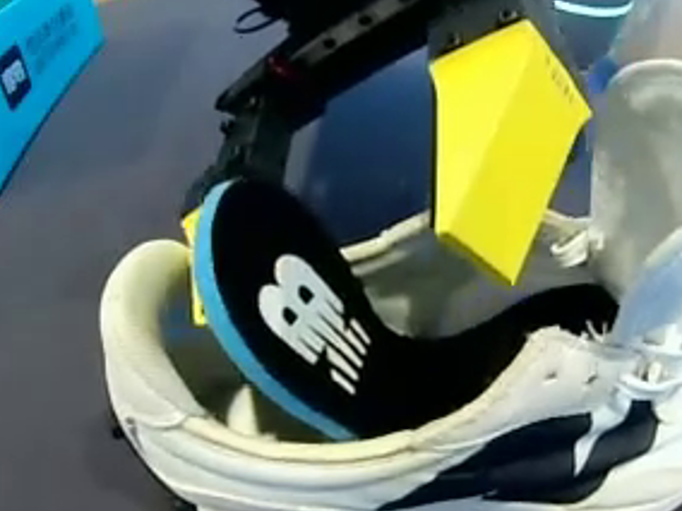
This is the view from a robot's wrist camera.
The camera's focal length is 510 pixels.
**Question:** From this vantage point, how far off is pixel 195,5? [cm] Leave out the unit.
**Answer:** 69.2

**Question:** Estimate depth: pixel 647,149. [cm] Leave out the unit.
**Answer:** 11.5

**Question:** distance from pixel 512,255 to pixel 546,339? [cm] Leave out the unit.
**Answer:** 3.5

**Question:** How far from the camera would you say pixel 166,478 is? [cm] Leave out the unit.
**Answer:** 13.3

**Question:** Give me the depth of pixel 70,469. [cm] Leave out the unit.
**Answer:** 20.2

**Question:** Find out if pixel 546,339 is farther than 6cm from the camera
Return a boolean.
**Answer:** True

